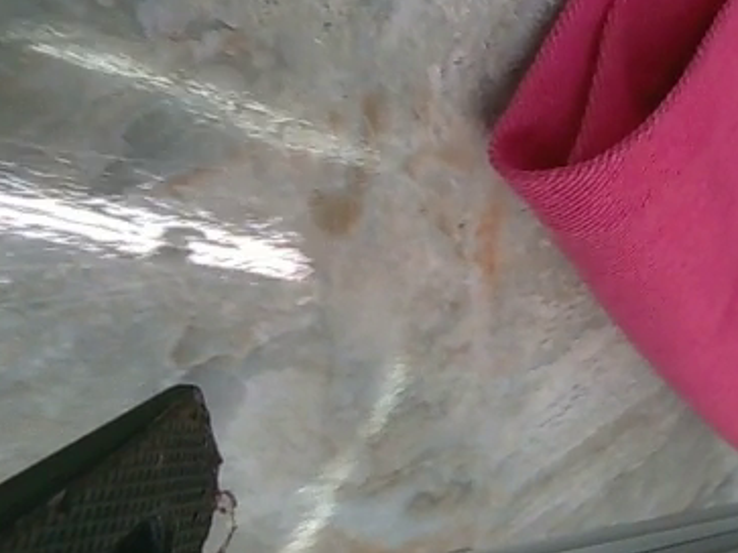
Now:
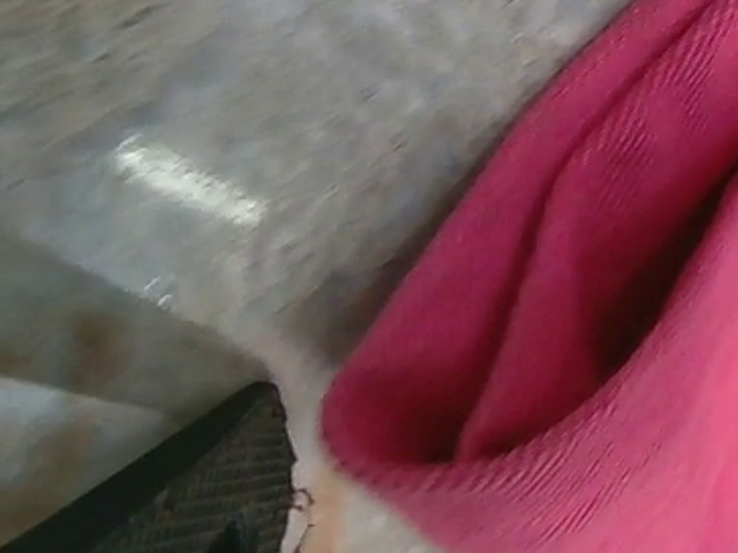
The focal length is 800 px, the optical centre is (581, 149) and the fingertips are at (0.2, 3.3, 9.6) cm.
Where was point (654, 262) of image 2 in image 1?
[677, 62]
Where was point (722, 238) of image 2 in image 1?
[712, 35]
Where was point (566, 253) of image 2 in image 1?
[618, 57]
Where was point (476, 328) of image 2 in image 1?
[570, 102]
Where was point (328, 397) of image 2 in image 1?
[489, 146]
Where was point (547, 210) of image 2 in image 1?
[605, 30]
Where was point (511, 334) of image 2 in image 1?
[590, 104]
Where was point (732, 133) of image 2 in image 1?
out of view
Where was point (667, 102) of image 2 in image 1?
out of view
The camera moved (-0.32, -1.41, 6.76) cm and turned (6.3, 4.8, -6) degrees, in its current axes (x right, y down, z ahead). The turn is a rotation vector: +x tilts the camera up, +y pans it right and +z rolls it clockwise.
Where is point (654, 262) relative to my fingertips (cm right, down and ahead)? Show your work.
Same point in image 1: (677, 62)
Lens distortion: small
With the camera's turn undone = (677, 62) rotated by (-6.3, -4.8, 6) degrees = (613, 157)
Parallax in y = 157 - 262 = -105 px
Pixels from centre = 157 - 149 = 8 px
Depth = (focal length * move down - pixels from centre * move ahead) / parallax = (800 * (-1.41) - 8 * 6.76) / (-105) = (-1128 - 54.08) / (-105) = -1182.08 / (-105) = 11.3 cm
Right of the camera = (x - centre x) * depth / focal length = (654 - 581) * 11.3 / 800 = 1.0 cm
Down from the camera = (y - centre y) * depth / focal length = (262 - 149) * 11.3 / 800 = 1.6 cm
Offset = (right, down, depth) - fingertips = (1.0, 1.6, 11.3) - (0.2, 3.3, 9.6) = (0.8, -1.7, 1.7) cm
Between the fingers? no
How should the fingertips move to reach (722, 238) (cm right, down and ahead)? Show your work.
Same point in image 1: (712, 35)
Lens distortion: small
With the camera's turn undone = (712, 35) rotated by (-6.3, -4.8, 6) degrees = (650, 135)
Parallax in y = 135 - 238 = -103 px
Pixels from centre = 135 - 149 = -14 px
Depth = (focal length * move down - pixels from centre * move ahead) / parallax = (800 * (-1.41) - (-14) * 6.76) / (-103) = (-1128 - (-94.64)) / (-103) = -1033.36 / (-103) = 10.0 cm
Right of the camera = (x - centre x) * depth / focal length = (722 - 581) * 10.0 / 800 = 1.8 cm
Down from the camera = (y - centre y) * depth / focal length = (238 - 149) * 10.0 / 800 = 1.1 cm
Offset = (right, down, depth) - fingertips = (1.8, 1.1, 10.0) - (0.2, 3.3, 9.6) = (1.6, -2.2, 0.4) cm
Between the fingers? maybe
